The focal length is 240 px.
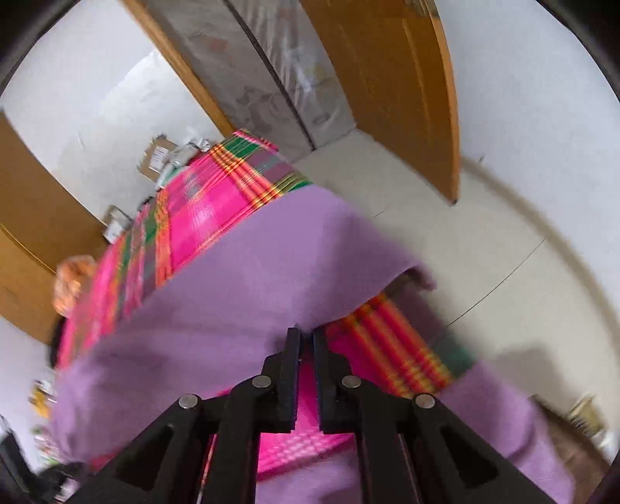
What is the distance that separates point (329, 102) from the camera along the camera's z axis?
4.387ft

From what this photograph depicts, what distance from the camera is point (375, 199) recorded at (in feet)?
3.701

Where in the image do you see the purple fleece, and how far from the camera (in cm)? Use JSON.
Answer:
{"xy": [240, 287], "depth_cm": 16.5}

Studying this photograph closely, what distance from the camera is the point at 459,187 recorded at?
0.941 meters

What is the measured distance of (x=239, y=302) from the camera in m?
0.158

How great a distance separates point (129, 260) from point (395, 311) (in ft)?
1.315

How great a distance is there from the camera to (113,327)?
0.790ft

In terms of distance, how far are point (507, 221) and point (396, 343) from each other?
1.084 metres

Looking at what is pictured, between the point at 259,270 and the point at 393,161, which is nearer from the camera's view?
the point at 259,270

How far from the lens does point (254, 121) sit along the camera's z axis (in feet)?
4.153

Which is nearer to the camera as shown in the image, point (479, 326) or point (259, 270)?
point (259, 270)

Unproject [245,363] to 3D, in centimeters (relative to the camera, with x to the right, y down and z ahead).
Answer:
(-3.8, 5.4, 13.2)

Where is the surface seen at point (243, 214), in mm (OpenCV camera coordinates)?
(-62, -56, 221)

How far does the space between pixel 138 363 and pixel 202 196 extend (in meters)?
0.228

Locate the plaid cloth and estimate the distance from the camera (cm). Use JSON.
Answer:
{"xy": [202, 209], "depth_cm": 27.0}

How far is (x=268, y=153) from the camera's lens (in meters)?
0.279

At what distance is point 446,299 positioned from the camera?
753 millimetres

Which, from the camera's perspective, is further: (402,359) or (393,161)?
(393,161)

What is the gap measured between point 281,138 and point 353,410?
1.671 metres
